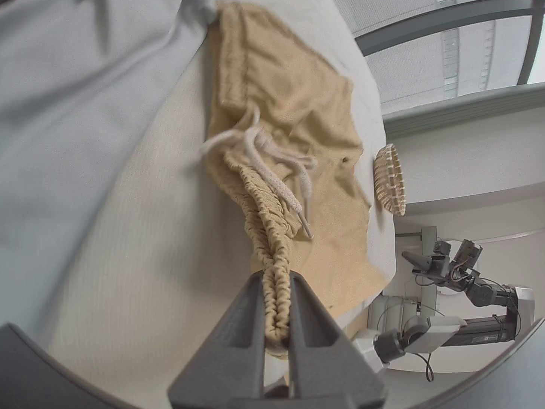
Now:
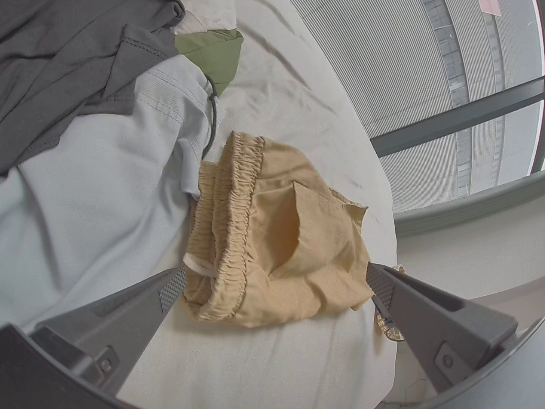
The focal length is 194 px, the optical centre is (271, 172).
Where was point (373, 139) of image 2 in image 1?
[357, 38]
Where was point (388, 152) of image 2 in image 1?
[373, 50]
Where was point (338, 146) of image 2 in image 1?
[323, 26]
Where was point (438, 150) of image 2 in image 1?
[423, 50]
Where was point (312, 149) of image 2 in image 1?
[299, 20]
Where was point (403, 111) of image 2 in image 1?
[386, 9]
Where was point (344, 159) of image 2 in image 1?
[330, 39]
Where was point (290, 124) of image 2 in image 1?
out of view
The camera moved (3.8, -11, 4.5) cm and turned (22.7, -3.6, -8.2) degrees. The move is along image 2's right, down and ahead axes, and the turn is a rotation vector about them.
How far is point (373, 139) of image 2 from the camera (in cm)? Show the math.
Same point in image 1: (357, 38)
Lens distortion: too large to triangulate
Depth ≈ 137.0 cm
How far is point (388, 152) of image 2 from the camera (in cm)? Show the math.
Same point in image 1: (373, 50)
Lens distortion: too large to triangulate
Depth ≈ 128.6 cm
